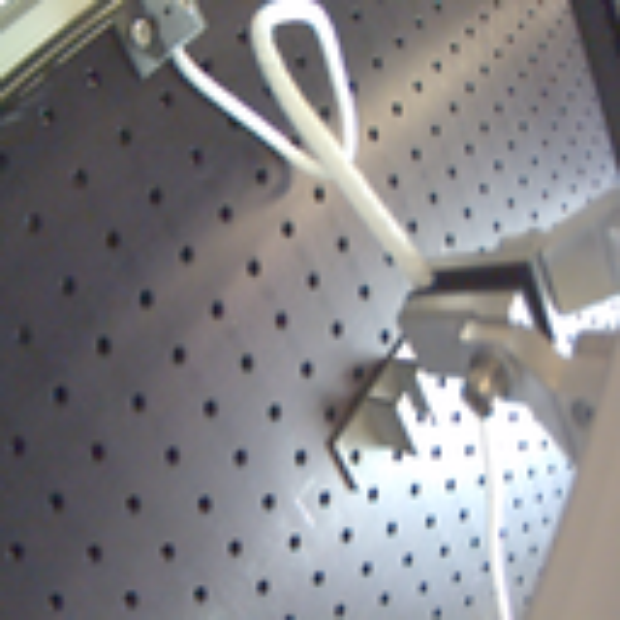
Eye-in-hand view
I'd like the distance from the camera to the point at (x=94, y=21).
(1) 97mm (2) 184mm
(2)
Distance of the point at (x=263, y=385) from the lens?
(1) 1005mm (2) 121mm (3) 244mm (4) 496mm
(3)
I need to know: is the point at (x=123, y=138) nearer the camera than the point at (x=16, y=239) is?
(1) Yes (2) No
(2)
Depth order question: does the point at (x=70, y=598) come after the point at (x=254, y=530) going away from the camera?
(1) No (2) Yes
(1)
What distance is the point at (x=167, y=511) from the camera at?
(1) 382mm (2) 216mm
(2)
